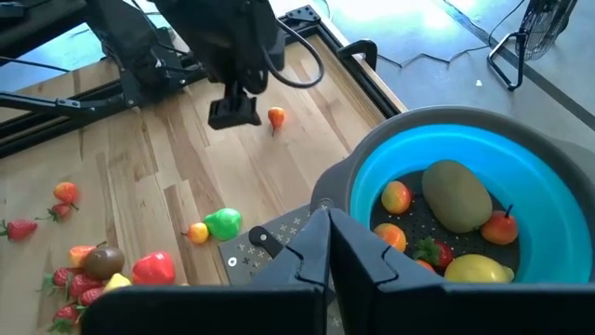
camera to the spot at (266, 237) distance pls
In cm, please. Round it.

Somewhere near 30 cm.

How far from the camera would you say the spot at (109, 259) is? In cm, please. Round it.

43 cm.

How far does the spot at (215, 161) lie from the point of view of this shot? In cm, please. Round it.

Close to 53 cm.

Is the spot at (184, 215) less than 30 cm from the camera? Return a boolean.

False

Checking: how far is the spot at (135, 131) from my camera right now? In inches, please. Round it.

The spot at (135, 131) sits about 23 in away.

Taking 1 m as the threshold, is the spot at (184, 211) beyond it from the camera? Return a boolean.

False

